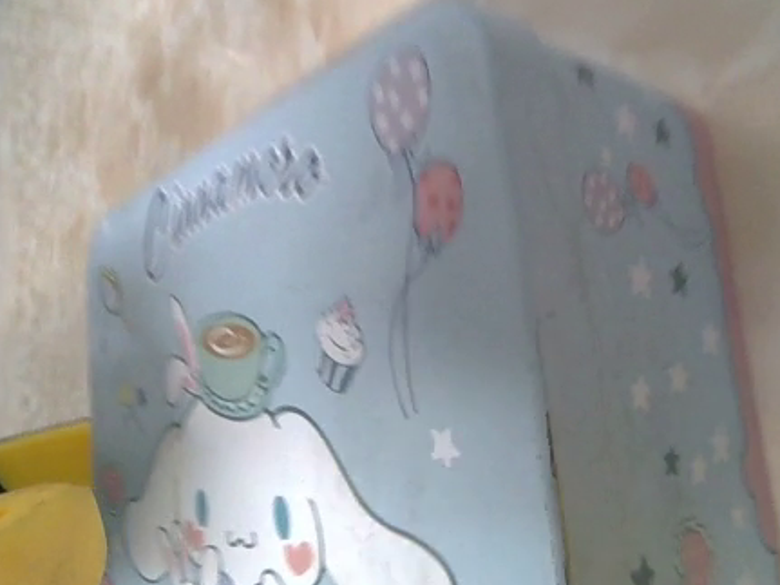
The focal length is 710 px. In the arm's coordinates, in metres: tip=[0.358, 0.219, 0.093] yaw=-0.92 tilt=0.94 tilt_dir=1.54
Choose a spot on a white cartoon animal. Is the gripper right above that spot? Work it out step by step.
White cartoon animal: at (270, 497)
Spot straight below the gripper: (498, 507)
Offset right in the picture ≈ -0.060 m
Offset up in the picture ≈ -0.010 m
Picture right, in the arm's axes = (cos(yaw), sin(yaw)) = (cos(-0.92), sin(-0.92)) = (0.606, -0.796)
Picture up, in the arm's axes = (-sin(yaw), cos(yaw)) = (0.796, 0.606)
Move = offset right × picture right + offset up × picture up = -0.060 × (0.606, -0.796) + (-0.010) × (0.796, 0.606) = (-0.044, 0.042) m
Goal = tip + move = (0.358, 0.219) + (-0.044, 0.042) = (0.314, 0.261) m
Length of the move = √((-0.044)² + 0.042²) = 0.061 m
Lined up (within 0.02 m)? 0.061 ≥ 0.02, so no
